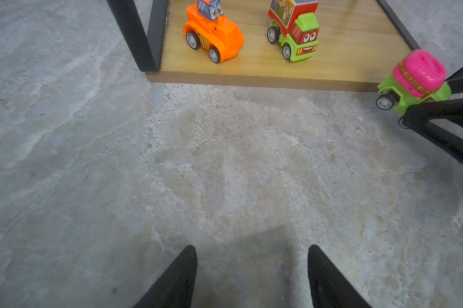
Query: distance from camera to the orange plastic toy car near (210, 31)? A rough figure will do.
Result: approx. 136 millimetres
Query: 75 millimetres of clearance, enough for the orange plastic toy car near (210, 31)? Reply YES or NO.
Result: YES
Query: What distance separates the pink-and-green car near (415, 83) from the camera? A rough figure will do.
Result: approx. 128 millimetres
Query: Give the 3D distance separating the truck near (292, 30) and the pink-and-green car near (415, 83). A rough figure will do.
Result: approx. 99 millimetres
